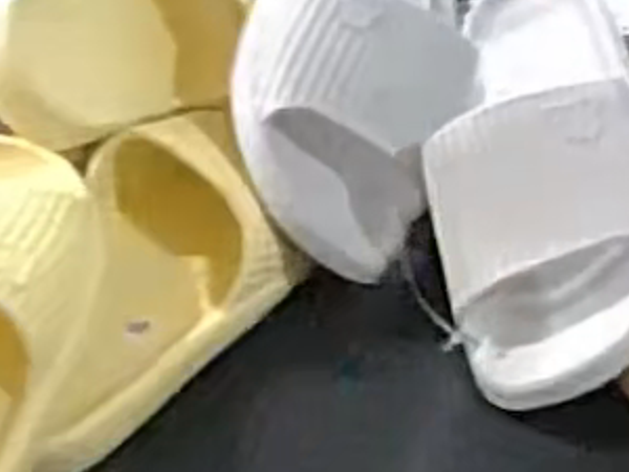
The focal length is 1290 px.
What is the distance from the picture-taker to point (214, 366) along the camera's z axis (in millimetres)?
584

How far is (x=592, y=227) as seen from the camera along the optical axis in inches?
22.12

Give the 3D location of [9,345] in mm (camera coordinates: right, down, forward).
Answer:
(-118, 42, 517)

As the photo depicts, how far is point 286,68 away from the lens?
2.033ft

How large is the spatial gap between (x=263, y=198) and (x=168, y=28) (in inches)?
6.17

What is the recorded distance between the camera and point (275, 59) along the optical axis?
62.2 cm

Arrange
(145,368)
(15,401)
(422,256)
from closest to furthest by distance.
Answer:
(15,401)
(145,368)
(422,256)

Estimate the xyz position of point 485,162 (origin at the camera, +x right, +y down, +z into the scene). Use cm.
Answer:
(7.7, -3.3, 57.9)

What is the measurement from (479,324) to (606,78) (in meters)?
0.135

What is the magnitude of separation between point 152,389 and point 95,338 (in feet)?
0.106

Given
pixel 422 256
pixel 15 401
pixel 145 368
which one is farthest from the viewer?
pixel 422 256

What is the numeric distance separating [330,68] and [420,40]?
0.058 meters

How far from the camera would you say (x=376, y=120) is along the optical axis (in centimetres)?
61.5

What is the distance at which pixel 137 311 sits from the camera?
593 millimetres

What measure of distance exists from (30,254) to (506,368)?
0.208 m

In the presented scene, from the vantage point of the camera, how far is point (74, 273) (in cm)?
56.4

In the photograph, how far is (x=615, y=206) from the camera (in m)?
0.560

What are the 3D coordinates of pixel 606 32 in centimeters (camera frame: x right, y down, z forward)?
(15.3, -10.6, 66.4)

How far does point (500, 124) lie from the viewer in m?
0.580

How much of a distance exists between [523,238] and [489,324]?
0.160ft

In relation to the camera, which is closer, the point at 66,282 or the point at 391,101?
the point at 66,282

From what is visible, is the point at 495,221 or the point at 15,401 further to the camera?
the point at 495,221

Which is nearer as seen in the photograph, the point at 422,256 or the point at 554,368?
the point at 554,368
